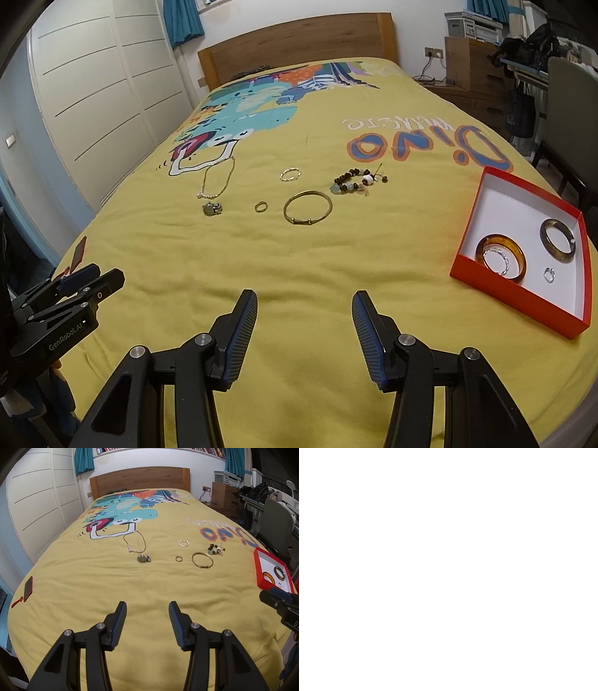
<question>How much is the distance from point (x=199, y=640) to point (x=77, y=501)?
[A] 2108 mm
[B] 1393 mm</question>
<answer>A</answer>
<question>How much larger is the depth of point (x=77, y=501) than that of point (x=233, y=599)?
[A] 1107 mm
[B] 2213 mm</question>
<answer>A</answer>
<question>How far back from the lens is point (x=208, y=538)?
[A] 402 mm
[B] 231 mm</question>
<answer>A</answer>
